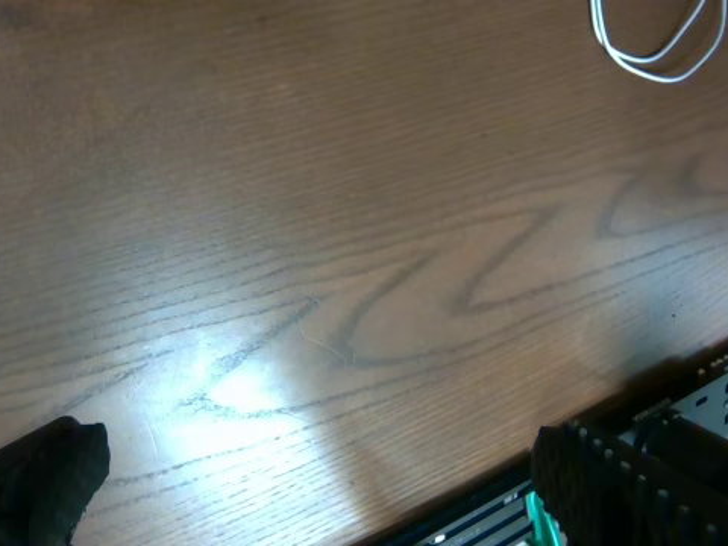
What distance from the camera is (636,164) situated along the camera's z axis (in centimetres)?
40.8

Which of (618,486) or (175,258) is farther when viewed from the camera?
(175,258)

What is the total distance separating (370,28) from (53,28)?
0.550 feet

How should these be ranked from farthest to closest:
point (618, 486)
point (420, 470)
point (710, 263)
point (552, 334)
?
point (710, 263)
point (552, 334)
point (420, 470)
point (618, 486)

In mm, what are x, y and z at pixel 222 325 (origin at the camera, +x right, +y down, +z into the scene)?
(-85, 31, 290)

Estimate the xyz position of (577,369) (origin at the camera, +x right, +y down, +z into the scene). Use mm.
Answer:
(180, 82, 434)

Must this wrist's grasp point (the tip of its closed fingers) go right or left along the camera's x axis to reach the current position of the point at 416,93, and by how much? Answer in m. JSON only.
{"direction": "right", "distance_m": 0.041}

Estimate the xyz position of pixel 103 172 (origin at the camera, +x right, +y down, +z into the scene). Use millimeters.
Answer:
(-134, -52, 243)

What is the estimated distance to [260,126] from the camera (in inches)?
10.75

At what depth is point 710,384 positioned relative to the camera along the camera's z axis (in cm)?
48.2

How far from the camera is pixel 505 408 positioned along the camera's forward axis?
1.340ft

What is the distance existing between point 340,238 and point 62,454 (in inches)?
9.31

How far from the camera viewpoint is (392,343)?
0.345 metres

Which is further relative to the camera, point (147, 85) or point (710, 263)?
point (710, 263)

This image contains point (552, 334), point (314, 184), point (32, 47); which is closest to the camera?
point (32, 47)

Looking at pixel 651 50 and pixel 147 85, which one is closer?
pixel 147 85

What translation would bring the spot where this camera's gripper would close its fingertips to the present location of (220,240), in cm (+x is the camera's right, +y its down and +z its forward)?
(-7.4, -5.3, 18.3)

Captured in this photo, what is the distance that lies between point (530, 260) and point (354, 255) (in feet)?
0.480

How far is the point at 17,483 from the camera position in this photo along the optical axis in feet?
0.233

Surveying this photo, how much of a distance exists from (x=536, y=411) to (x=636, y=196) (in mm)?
194

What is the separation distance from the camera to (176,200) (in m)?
0.262

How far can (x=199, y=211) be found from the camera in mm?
269

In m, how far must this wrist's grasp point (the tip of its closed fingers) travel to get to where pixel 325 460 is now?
0.269

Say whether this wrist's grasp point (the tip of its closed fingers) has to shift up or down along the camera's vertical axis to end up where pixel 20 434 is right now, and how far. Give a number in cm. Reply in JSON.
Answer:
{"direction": "down", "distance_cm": 5.5}

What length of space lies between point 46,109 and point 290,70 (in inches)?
5.01

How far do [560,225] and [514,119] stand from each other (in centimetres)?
9.3

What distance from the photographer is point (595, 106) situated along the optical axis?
1.233 ft
